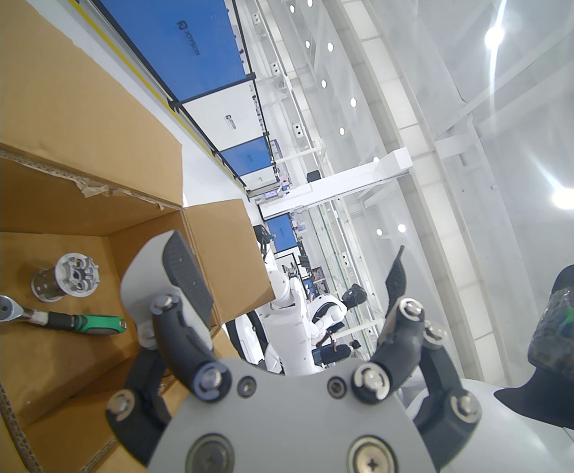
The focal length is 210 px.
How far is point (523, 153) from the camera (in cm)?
325.9
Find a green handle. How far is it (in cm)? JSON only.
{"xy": [84, 324], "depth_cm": 27.4}
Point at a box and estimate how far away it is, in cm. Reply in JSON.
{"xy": [90, 176], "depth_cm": 20.7}
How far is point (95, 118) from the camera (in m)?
0.207
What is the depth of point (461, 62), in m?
3.533
